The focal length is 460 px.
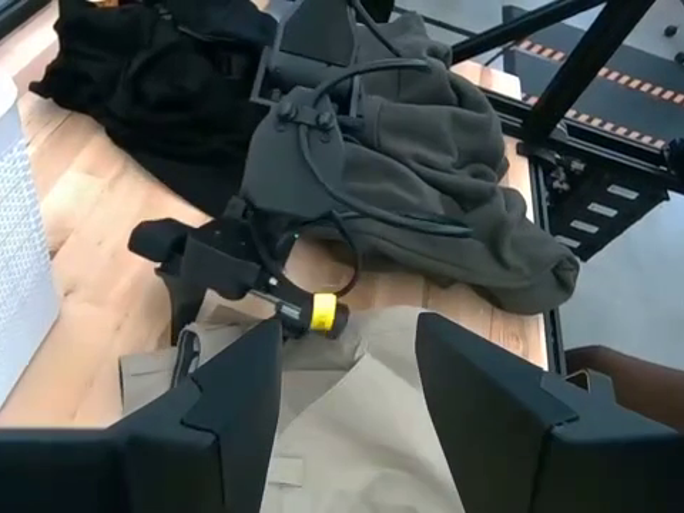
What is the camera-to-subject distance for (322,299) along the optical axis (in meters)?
0.365

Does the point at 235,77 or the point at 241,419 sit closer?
the point at 241,419

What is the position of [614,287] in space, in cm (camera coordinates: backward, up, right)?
(-168.4, -10.8, 95.1)

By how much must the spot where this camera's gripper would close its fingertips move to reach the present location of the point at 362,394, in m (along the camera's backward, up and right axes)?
(-0.294, -0.100, 0.016)

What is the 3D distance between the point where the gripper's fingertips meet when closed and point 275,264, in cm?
23.8

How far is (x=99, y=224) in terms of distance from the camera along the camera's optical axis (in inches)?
17.48

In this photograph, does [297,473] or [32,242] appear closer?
[32,242]

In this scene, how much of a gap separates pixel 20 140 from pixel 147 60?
10.24 inches

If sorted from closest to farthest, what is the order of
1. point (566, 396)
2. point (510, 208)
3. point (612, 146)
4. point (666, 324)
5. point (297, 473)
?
point (566, 396)
point (297, 473)
point (510, 208)
point (612, 146)
point (666, 324)

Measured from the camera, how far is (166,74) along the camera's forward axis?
0.468 m

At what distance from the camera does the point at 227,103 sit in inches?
19.72

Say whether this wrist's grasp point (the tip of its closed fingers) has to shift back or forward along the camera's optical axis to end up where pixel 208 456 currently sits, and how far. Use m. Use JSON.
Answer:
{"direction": "back", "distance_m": 0.052}

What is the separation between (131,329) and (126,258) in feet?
0.251

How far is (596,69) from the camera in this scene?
62.5cm

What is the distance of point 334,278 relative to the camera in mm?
487

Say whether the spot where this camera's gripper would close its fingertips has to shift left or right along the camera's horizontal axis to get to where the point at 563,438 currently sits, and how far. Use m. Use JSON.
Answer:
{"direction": "right", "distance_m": 0.026}

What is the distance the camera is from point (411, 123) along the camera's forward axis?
481 millimetres

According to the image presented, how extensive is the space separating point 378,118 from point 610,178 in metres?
0.462

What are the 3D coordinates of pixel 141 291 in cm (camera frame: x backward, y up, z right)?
(-41.7, -3.3, -18.8)

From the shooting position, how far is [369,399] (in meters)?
0.404

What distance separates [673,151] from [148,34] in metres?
0.767

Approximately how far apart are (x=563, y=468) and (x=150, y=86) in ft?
1.652

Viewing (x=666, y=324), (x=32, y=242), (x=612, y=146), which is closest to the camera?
(x=32, y=242)

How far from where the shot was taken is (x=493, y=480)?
0.238 feet

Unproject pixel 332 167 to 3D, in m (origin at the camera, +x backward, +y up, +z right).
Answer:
(-0.295, 0.057, -0.007)

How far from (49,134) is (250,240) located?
32.9 centimetres

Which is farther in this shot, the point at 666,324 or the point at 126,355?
the point at 666,324
